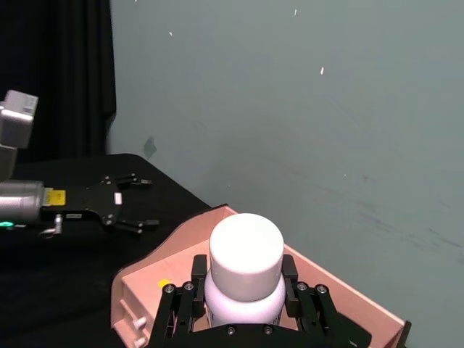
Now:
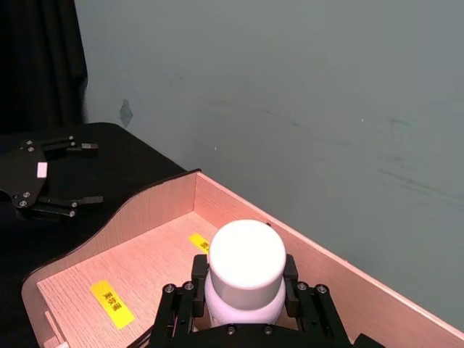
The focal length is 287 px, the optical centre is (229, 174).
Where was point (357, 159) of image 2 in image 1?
[340, 202]
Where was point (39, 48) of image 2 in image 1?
[80, 89]
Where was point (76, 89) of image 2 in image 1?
[104, 122]
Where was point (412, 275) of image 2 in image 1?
[379, 292]
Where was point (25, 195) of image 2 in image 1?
[109, 216]
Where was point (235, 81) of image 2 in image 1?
[250, 135]
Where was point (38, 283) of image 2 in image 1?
[123, 277]
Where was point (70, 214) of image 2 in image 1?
[138, 232]
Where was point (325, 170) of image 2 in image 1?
[316, 208]
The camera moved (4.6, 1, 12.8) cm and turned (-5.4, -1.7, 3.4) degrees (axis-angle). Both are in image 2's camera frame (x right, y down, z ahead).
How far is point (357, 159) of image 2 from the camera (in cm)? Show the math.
Match in image 1: (340, 202)
Lens distortion: small
Without the rotation = (340, 202) rotated by (5.4, 1.7, -3.4) degrees = (350, 168)
Shift in y = 168 - 159 = 9 px, too small to triangulate
Estimated depth ≈ 36.1 cm
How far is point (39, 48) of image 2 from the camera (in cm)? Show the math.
Match in image 1: (80, 89)
Lens distortion: small
Without the rotation = (80, 89) rotated by (5.4, 1.7, -3.4) degrees = (81, 69)
Shift in x = 81 - 39 = 42 px
Pixels from centre = 81 - 229 = -148 px
Depth = (focal length · move right - pixels from centre · move ahead) / shift = (287 · 4.6 - (-148) · 12.8) / 42 = (1320.2 - (-1894.4)) / 42 = 3214.6 / 42 = 76.5 cm
